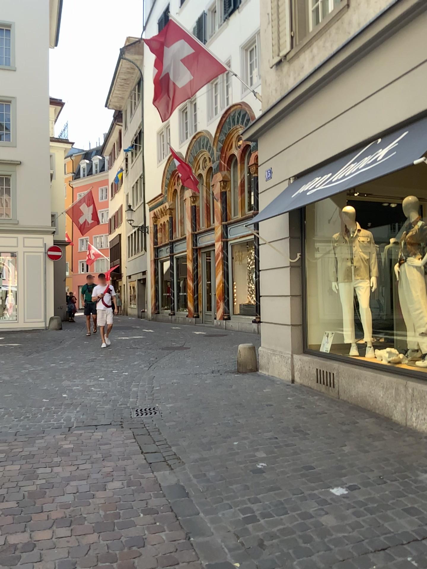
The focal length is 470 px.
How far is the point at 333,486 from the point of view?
314 centimetres

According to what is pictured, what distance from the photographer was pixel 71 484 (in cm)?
325

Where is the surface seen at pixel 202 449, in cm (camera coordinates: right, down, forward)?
(-10, 139, 397)

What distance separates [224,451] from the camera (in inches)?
154

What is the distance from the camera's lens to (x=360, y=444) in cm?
391

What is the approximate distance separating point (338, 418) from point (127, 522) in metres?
2.60

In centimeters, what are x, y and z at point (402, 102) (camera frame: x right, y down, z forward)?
(180, -173, 452)

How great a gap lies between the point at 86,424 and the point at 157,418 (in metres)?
0.71

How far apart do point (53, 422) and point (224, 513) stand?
2.51 meters

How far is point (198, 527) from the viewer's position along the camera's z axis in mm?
2723

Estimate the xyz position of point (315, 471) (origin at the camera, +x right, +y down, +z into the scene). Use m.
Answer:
(0.73, 1.36, 3.41)

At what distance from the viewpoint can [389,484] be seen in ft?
10.3

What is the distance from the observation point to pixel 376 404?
480cm

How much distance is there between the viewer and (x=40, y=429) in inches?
179

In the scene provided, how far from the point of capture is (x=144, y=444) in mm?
4094
